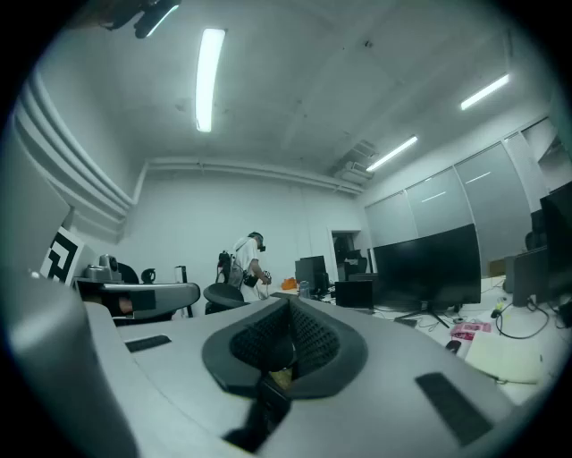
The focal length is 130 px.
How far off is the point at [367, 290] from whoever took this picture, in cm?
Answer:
Estimated at 92.2 cm.
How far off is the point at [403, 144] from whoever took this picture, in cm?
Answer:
Estimated at 192.9 cm.
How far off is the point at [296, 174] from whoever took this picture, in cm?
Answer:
Estimated at 287.7 cm.
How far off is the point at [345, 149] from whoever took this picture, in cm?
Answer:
Estimated at 301.4 cm.
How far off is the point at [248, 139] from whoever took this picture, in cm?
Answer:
Estimated at 236.4 cm.
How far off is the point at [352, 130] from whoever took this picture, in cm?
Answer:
Estimated at 245.7 cm.
